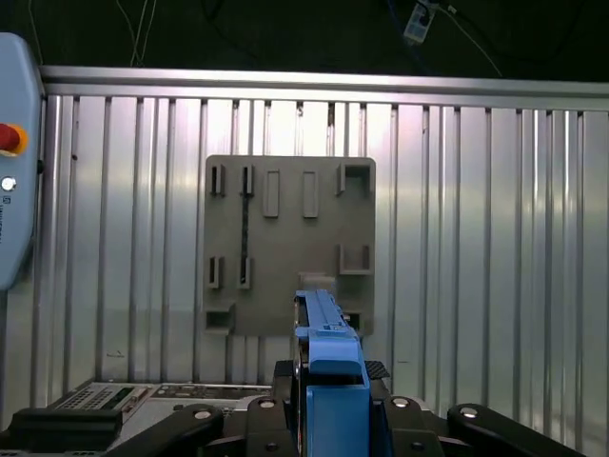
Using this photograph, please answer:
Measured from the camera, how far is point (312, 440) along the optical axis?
0.121m

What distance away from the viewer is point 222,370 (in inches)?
18.21

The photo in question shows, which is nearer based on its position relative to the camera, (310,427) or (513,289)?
(310,427)

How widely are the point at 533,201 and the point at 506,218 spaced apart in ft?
0.138

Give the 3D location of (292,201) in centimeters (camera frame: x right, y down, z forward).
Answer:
(-1.2, -3.8, 45.8)

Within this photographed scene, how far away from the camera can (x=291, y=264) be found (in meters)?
0.459

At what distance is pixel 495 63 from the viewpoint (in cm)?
132.2

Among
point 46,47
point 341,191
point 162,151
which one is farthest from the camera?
point 46,47

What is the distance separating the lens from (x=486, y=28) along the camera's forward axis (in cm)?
132.4

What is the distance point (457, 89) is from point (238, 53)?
1.047m

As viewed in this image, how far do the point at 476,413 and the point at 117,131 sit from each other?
1.613 feet

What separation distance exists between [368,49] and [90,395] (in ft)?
4.299

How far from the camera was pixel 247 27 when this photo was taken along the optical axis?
1323mm

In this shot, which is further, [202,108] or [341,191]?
[202,108]

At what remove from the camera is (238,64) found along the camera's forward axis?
1.322m

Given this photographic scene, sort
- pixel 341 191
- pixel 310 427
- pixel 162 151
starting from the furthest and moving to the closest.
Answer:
1. pixel 162 151
2. pixel 341 191
3. pixel 310 427

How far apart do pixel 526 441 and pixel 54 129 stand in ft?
1.815

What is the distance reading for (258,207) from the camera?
458mm

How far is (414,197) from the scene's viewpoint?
0.472 m

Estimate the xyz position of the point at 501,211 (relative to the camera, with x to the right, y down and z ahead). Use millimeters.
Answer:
(252, -26, 473)

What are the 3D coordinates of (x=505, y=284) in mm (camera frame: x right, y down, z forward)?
(256, 65, 471)

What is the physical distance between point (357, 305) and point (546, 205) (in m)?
0.275

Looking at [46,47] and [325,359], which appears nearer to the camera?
[325,359]
